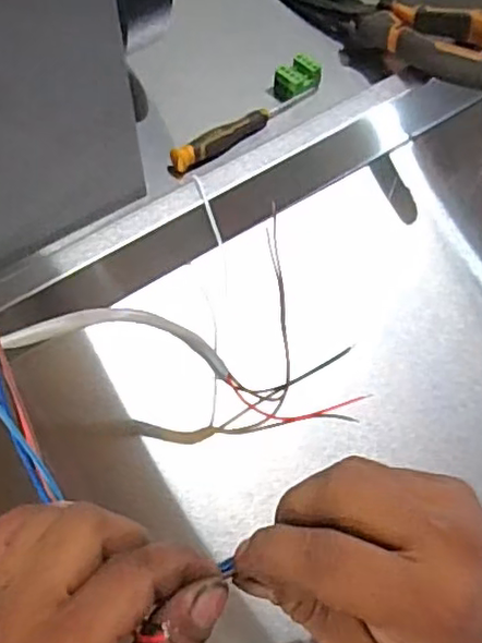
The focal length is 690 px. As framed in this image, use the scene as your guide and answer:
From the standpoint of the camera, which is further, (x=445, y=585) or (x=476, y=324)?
(x=476, y=324)

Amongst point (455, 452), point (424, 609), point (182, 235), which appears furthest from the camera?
point (182, 235)

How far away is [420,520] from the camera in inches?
9.20

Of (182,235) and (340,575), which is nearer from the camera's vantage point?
(340,575)

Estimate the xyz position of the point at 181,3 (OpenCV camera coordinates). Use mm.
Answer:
(-75, -398, 885)

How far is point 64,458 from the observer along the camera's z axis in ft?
1.680

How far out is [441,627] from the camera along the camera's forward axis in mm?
220

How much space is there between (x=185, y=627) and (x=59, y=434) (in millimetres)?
301

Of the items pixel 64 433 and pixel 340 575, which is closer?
pixel 340 575

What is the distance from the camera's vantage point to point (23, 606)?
0.223 m

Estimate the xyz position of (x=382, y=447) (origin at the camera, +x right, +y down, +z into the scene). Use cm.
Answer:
(9.8, 8.7, 47.0)

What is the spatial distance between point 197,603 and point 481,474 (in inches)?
12.11

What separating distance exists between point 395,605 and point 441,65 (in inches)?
15.93

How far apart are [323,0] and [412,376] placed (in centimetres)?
31.5

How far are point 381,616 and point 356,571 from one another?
0.052 feet

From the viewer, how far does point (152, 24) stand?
44.6 cm

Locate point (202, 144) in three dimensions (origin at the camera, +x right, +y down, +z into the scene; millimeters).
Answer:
(-26, -119, 469)

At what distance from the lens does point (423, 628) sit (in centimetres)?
21.9

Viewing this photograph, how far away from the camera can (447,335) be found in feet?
1.652

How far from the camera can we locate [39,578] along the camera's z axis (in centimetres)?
22.9

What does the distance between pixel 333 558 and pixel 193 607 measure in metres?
0.055

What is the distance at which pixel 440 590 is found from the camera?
0.723 feet

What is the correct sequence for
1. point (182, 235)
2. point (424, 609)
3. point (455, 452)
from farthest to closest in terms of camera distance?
point (182, 235) > point (455, 452) > point (424, 609)
